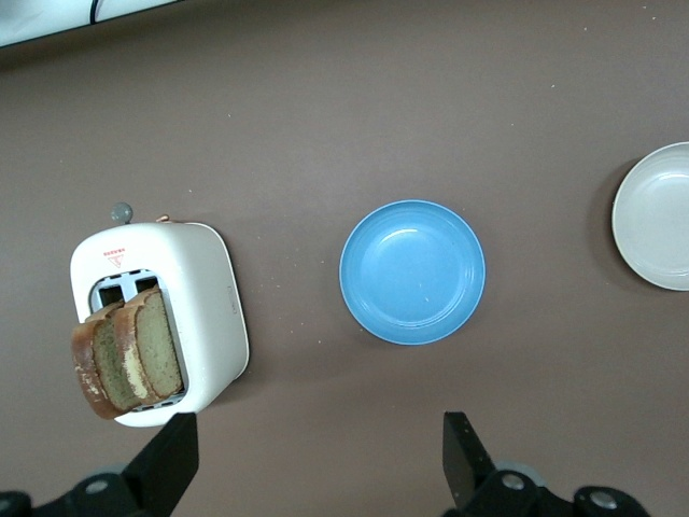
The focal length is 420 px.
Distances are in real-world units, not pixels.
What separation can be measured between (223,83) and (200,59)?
46 mm

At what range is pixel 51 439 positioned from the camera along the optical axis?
2.063 feet

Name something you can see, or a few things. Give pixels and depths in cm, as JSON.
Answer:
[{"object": "beige plate", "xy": [658, 215], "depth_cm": 56.9}, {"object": "blue plate", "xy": [412, 273], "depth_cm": 58.7}, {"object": "white toaster", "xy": [210, 303], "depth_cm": 48.9}]

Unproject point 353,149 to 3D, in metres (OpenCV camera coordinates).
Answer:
(0.008, -0.160, 0.587)

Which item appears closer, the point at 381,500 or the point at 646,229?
the point at 646,229

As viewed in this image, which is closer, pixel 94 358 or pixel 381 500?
pixel 94 358

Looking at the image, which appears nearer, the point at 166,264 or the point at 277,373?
the point at 166,264

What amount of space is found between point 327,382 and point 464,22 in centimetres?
54.3

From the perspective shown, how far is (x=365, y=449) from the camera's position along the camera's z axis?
61.1 cm

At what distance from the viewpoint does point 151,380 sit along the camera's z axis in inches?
15.43

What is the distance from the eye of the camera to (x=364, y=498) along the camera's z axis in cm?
61.5

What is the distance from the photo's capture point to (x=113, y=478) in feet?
0.353

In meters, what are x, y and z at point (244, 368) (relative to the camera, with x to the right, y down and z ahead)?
(-0.149, 0.153, 0.601)

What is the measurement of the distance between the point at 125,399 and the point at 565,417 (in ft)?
1.885

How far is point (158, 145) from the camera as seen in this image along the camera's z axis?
1.954 feet

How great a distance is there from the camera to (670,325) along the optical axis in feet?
1.917

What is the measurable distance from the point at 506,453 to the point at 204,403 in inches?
17.08

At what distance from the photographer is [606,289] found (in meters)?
0.585
